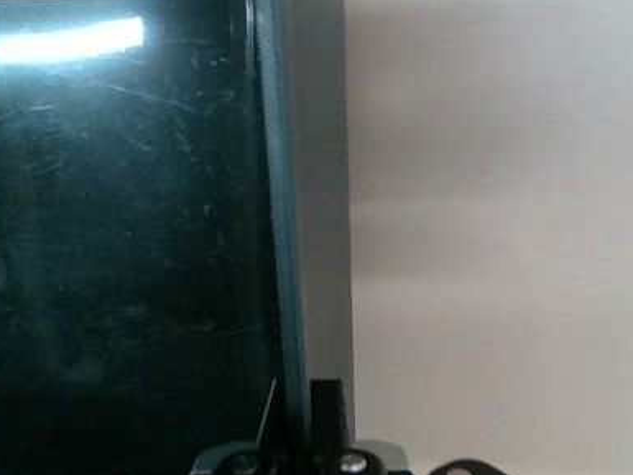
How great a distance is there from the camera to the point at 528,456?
12.95 inches

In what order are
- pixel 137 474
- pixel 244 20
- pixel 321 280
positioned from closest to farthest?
pixel 137 474 < pixel 321 280 < pixel 244 20

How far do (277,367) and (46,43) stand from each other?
0.476 ft

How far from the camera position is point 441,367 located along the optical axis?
12.62 inches

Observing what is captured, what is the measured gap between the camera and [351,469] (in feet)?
0.39

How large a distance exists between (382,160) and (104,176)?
119 mm

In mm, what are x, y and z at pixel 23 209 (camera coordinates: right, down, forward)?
(-113, -11, 251)

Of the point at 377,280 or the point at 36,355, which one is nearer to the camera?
the point at 36,355

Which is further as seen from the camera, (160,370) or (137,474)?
(160,370)

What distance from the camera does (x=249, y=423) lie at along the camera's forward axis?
26.2 centimetres

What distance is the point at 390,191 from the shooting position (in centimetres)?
29.2

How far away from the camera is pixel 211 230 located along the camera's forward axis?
9.37 inches

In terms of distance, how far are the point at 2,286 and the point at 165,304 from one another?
0.07 metres

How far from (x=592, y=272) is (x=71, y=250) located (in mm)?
223

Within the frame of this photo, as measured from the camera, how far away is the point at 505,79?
0.26 m

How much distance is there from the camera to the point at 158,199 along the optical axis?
9.36 inches

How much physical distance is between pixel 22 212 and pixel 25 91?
4.8 centimetres

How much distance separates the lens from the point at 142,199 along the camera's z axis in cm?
23.9

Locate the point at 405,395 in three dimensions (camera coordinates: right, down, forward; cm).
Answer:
(4.6, 8.0, 33.1)

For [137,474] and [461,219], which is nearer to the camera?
[137,474]

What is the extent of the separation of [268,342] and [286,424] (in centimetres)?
11.0

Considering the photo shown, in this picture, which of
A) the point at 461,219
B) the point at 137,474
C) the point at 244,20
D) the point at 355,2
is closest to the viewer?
the point at 137,474

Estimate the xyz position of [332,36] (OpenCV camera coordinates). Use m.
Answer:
(0.004, -0.054, 0.168)
